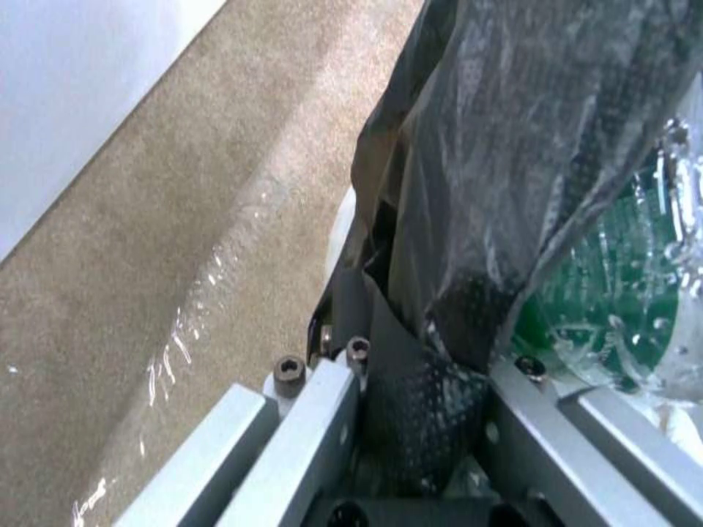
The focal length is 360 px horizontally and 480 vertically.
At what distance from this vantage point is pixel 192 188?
16.73 inches

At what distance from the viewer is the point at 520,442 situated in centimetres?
7.3

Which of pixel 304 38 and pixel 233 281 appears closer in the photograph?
pixel 233 281

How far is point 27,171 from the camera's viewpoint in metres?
0.29

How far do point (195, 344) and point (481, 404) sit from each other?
1.193 ft

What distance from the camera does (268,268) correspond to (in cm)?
43.3

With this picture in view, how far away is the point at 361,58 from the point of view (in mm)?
600

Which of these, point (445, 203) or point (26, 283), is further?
point (26, 283)

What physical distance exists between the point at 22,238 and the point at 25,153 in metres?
0.10

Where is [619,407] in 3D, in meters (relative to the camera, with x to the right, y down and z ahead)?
(0.058, 0.024, 0.077)

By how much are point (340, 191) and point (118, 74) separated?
274mm

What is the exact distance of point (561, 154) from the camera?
0.06 metres

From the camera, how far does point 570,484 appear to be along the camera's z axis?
0.06 m

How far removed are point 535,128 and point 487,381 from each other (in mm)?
41

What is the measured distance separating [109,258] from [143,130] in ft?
0.40

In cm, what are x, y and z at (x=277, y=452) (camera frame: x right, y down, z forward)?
(-1.4, 2.6, 6.6)

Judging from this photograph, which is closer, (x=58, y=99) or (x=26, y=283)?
(x=58, y=99)

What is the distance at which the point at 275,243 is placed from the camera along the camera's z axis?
446 mm

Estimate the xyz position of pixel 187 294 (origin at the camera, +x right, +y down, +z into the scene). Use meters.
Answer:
(-0.179, 0.027, 0.393)

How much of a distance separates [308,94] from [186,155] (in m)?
0.19

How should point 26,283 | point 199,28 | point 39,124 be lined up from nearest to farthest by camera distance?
point 39,124, point 26,283, point 199,28

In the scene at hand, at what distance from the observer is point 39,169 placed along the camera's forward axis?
29.9 cm

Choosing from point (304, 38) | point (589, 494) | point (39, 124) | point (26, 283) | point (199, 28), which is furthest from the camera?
point (304, 38)
